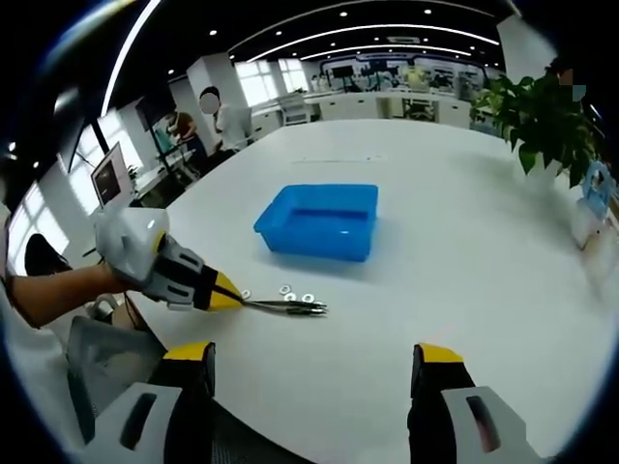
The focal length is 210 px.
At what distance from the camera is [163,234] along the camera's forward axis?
0.553ft

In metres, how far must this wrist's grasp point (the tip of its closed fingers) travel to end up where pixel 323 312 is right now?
0.108

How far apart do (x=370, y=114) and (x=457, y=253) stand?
8.337 ft

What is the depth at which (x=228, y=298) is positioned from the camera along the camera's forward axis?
244 mm

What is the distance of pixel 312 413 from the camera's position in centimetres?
15.1

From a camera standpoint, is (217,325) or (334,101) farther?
(334,101)

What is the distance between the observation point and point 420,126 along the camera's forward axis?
68.6cm

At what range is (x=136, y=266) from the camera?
5.54 inches

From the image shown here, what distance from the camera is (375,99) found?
6.313ft

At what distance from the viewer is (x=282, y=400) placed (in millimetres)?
165

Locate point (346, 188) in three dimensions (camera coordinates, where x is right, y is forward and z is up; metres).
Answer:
(0.056, 0.317, 0.093)

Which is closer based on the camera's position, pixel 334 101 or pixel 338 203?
pixel 338 203

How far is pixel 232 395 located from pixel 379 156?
60.0cm

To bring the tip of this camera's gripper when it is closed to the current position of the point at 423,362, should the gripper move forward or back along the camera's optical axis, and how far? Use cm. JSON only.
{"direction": "back", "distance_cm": 4.7}

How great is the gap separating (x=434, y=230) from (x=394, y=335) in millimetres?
183

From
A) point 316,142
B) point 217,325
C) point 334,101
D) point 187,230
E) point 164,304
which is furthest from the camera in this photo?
point 334,101

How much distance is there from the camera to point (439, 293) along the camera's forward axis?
0.687 feet

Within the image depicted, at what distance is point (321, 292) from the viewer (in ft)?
0.828

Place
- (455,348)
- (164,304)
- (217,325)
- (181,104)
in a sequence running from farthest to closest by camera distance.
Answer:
(181,104), (164,304), (217,325), (455,348)

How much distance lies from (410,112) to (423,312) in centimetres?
493.4

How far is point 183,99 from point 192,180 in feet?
9.938

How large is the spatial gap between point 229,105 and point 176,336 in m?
2.226

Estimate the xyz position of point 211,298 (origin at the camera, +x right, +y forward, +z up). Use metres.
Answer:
(-0.124, 0.225, -0.064)

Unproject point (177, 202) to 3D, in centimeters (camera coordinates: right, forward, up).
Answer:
(-50.8, 64.1, 16.5)

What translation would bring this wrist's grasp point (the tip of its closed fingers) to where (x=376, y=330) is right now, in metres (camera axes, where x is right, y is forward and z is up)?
(0.066, 0.076, -0.030)

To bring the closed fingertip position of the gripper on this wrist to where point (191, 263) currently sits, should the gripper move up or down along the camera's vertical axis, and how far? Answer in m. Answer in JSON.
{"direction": "up", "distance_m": 0.040}

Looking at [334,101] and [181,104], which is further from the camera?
[181,104]
